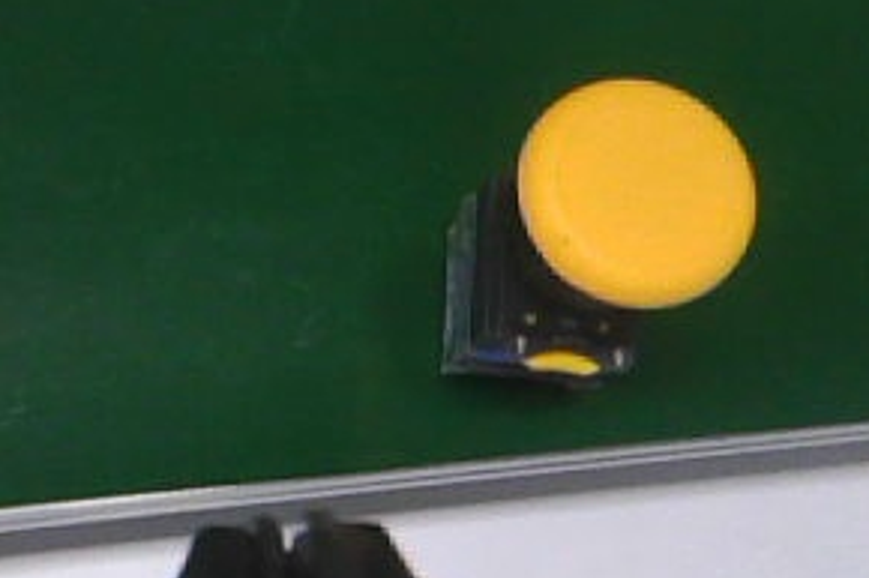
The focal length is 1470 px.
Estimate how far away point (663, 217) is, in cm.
23.6
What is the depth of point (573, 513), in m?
0.364
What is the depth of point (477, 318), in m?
0.270
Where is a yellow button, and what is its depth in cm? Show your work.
Position in the image: (633, 175)
Edge pixels: (519, 193), (753, 193)
Size in pixels = 753 - 519 = 234 px
True size ≈ 3.8 cm
Depth = focal length × true size / size in pixels = 1470 × 3.8 / 234 = 23.9 cm
